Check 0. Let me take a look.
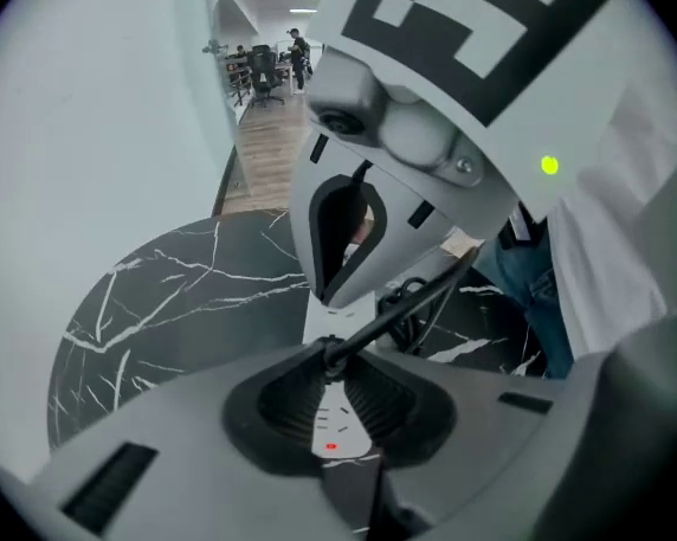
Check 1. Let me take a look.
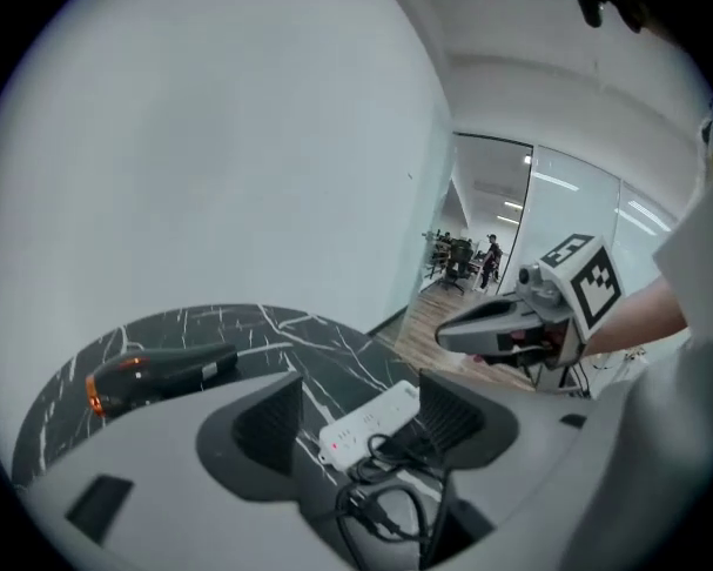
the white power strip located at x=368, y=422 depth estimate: 20.8 centimeters
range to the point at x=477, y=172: 276.5 centimeters
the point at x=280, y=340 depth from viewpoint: 36.5 centimeters
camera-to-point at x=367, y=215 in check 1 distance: 94.2 centimeters
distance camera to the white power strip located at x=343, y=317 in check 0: 13.7 centimeters
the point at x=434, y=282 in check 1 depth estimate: 370.4 centimeters
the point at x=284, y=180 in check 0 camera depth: 133.2 centimeters
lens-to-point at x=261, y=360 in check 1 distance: 29.9 centimeters
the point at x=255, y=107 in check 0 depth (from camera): 228.1 centimeters
